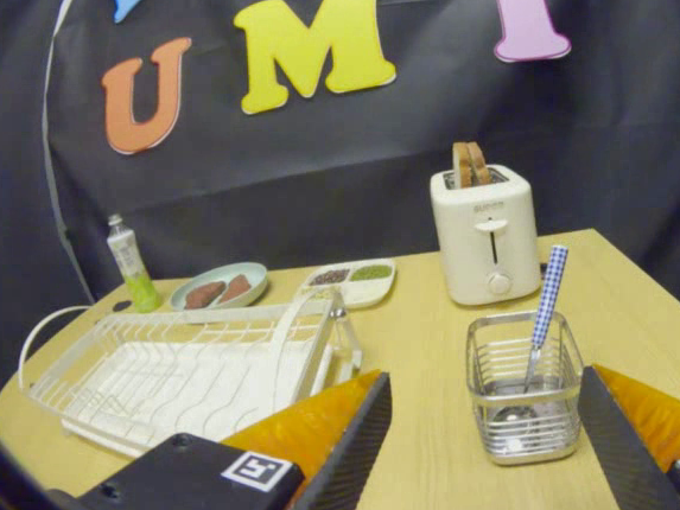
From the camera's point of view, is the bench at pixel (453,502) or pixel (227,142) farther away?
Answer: pixel (227,142)
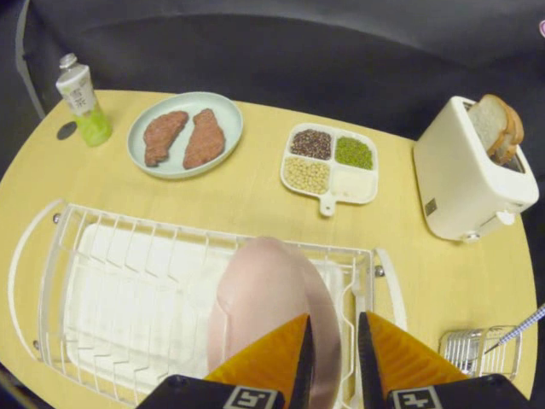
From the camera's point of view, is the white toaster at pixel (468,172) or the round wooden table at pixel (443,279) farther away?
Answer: round wooden table
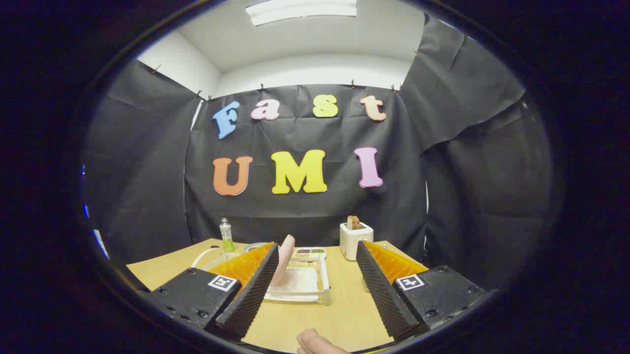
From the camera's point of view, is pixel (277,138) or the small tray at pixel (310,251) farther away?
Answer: pixel (277,138)
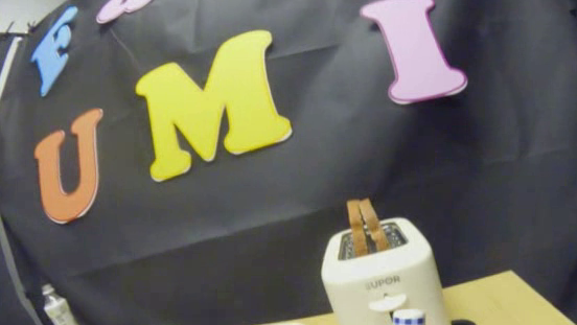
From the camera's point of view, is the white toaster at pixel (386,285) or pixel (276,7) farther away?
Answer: pixel (276,7)
